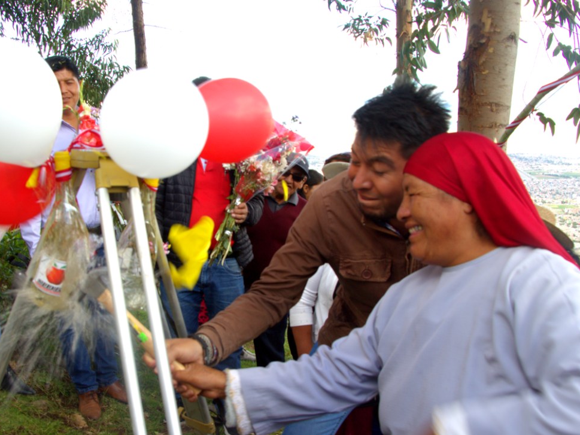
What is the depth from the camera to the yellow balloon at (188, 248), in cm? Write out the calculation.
Edge pixels: (204, 215), (188, 289)
Real size across the view ≈ 28.3 cm
Size in pixels = √((204 − 188)² + (289 − 215)²) = 76 px
Focal length ≈ 580 px
Depth = focal length × real size ÷ size in pixels = 580 × 28.3 ÷ 76 = 216.0 cm
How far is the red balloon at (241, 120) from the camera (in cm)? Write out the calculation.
Edge pixels: (236, 78), (236, 163)
Real size across the view ≈ 26.3 cm
Size in pixels = 163 − 78 = 85 px
Depth = focal length × real size ÷ size in pixels = 580 × 26.3 ÷ 85 = 179.5 cm
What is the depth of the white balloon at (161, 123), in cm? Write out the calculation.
Edge pixels: (154, 69), (154, 178)
Real size across the view ≈ 28.0 cm
Size in pixels = 178 − 69 = 109 px
Depth = focal length × real size ÷ size in pixels = 580 × 28.0 ÷ 109 = 149.0 cm
